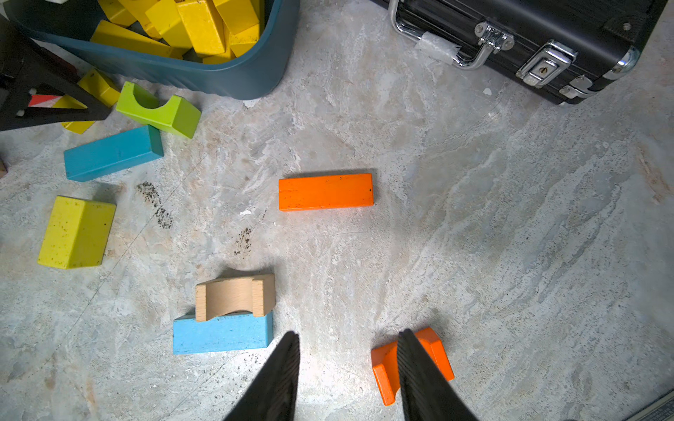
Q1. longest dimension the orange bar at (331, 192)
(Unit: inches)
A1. roughly 3.5 in

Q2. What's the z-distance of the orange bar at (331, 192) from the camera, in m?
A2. roughly 0.225 m

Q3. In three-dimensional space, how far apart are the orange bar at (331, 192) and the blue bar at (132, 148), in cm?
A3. roughly 20.4 cm

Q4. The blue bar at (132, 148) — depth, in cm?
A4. roughly 23.6 cm

